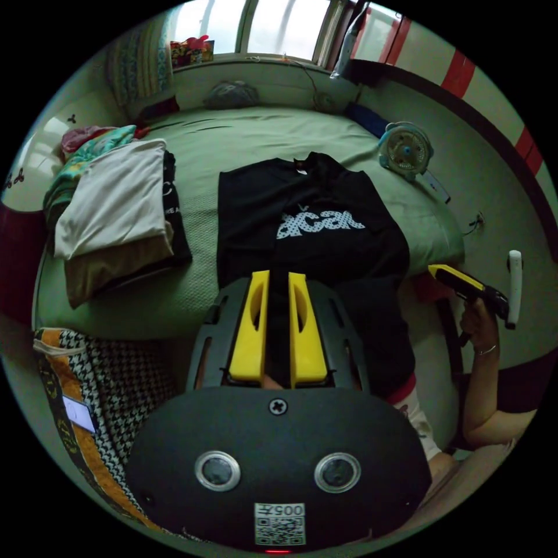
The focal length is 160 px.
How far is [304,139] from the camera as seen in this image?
70.6 centimetres

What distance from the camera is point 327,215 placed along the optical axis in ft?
1.667

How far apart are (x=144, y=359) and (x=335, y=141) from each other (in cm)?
155.4

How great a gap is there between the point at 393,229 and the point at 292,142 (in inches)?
26.24

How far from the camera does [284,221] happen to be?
47.3cm

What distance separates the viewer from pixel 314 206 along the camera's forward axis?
1.695ft

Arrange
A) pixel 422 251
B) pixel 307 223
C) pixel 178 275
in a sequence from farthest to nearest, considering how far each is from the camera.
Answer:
pixel 422 251, pixel 307 223, pixel 178 275

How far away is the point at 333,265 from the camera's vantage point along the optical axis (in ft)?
1.470

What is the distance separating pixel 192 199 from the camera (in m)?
0.443

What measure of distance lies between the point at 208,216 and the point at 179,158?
0.452m

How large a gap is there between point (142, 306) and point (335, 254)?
0.564 metres

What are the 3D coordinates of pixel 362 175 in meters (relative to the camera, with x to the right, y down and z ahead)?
(0.365, -0.475, 0.580)

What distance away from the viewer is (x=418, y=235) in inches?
22.32

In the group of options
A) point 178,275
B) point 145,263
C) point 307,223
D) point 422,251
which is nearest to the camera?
point 145,263

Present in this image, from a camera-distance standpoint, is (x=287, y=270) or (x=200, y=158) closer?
(x=287, y=270)

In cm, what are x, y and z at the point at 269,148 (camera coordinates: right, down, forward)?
(-5.3, -62.9, 61.2)

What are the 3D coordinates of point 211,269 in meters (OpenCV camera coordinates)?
(-0.180, -0.036, 0.405)

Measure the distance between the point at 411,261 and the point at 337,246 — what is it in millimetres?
377

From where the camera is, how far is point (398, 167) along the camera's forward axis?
724 millimetres

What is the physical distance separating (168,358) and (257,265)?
807 millimetres

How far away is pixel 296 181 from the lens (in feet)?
1.730

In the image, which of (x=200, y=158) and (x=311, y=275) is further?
(x=200, y=158)

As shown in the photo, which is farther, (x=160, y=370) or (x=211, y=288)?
(x=160, y=370)
